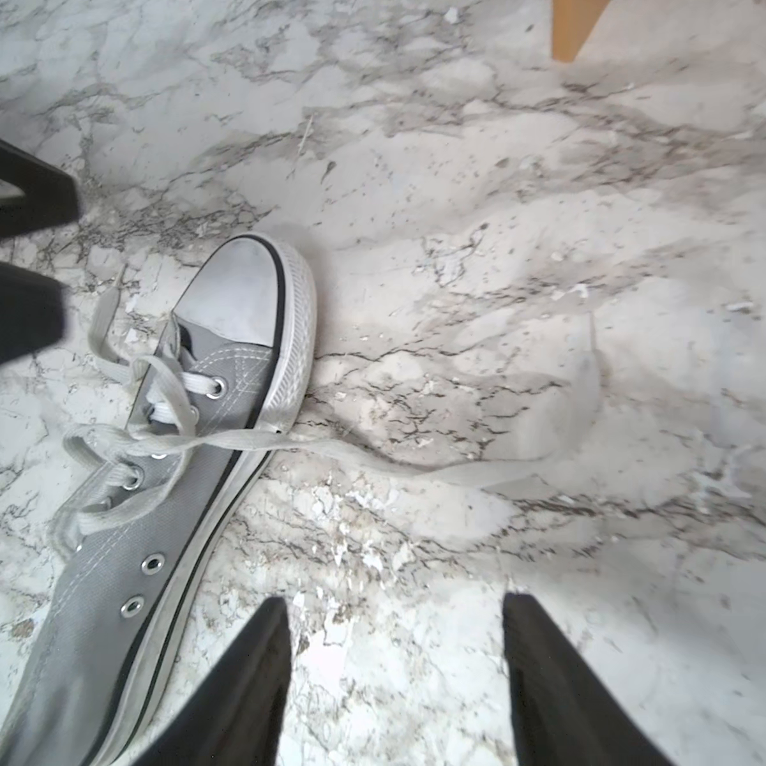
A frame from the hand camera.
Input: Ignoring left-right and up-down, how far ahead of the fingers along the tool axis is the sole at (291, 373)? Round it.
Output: Along where the gripper points, the separation between its tips and the sole at (291, 373) is 12 cm.
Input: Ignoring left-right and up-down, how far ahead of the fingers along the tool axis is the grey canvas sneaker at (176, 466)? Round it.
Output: Along where the gripper points, the separation between its tips and the grey canvas sneaker at (176, 466) is 8 cm.
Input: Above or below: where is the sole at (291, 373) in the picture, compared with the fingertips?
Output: In the picture, the sole at (291, 373) is above the fingertips.
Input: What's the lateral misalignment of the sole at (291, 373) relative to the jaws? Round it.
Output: The side offset from the fingertips to the sole at (291, 373) works out to 5 cm to the left.
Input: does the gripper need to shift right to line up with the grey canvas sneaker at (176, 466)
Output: No.
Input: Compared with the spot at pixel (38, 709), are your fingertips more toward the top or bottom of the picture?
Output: The fingertips are nearer the top of the picture than the spot at pixel (38, 709).
